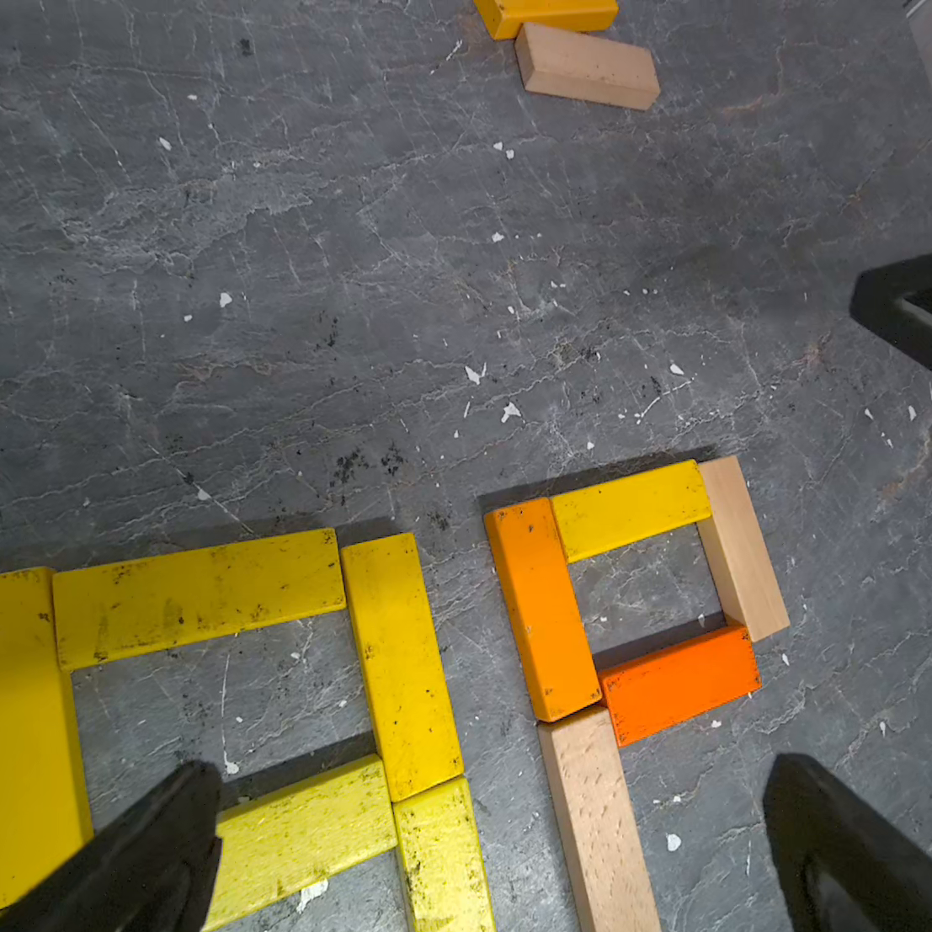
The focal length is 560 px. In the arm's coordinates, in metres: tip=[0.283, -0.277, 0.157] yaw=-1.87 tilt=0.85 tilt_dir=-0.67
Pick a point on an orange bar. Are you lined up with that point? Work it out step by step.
Orange bar: pixel (523, 531)
Spot straight below the gripper: (356, 728)
Offset right in the picture: about 0.065 m
Offset up in the picture: about 0.074 m
Picture right, in the arm's axes = (cos(yaw), sin(yaw)) = (cos(-1.87), sin(-1.87)) = (-0.295, -0.956)
Picture up, in the arm's axes = (-sin(yaw), cos(yaw)) = (0.956, -0.295)
Move = offset right * picture right + offset up * picture up = 0.065 * (-0.295, -0.956) + 0.074 * (0.956, -0.295) = (0.052, -0.084) m
Target = tip + move = (0.283, -0.277) + (0.052, -0.084) = (0.335, -0.361) m
Distance to move = sqrt(0.052^2 + (-0.084)^2) = 0.099 m
Lined up (within 0.02 m)? 0.099 >= 0.02, so no
